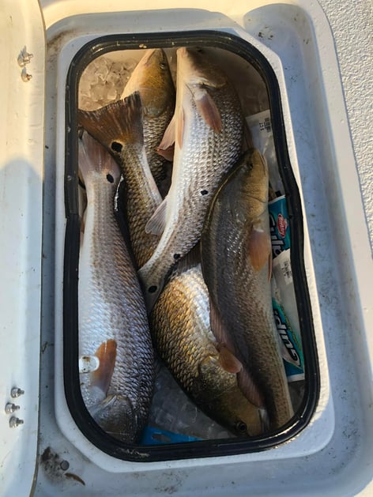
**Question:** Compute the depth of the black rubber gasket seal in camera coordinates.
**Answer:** Around 1050 millimeters.

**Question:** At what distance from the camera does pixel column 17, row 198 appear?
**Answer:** 1017 millimeters or so.

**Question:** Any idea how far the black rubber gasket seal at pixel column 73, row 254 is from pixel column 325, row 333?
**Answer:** Roughly 398 millimeters.

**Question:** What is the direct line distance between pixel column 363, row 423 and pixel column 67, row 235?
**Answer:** I get 516 millimeters.

